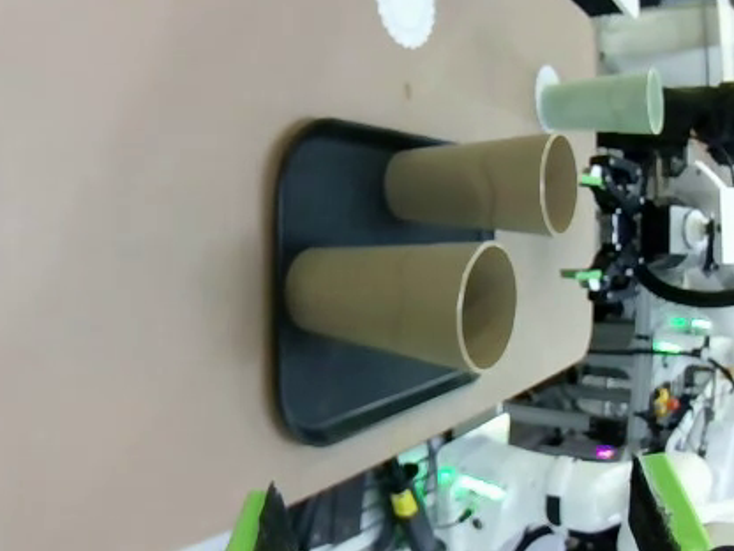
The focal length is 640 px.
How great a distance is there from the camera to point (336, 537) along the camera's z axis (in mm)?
756

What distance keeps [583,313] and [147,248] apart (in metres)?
0.80

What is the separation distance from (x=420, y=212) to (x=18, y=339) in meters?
0.35

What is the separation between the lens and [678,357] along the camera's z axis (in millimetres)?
2156

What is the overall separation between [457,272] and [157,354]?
19.8 centimetres

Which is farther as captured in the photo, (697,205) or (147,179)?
(697,205)

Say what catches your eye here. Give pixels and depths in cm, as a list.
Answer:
- green cup (600, 101): 77.8 cm
- coaster (547, 90): 83.5 cm

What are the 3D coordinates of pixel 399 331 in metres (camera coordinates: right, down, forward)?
(0.021, 0.036, 0.408)

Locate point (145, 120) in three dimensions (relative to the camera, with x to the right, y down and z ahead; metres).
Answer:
(-0.139, -0.094, 0.377)

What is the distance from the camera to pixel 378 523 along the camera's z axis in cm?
84.8

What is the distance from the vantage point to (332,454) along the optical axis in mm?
540

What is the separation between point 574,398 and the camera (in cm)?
243.8

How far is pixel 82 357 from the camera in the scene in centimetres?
35.5

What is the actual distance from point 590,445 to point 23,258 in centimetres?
247.8

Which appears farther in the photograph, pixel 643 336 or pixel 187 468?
pixel 643 336

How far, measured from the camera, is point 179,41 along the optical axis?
1.277 feet

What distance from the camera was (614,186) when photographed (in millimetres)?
599

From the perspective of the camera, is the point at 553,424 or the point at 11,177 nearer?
the point at 11,177
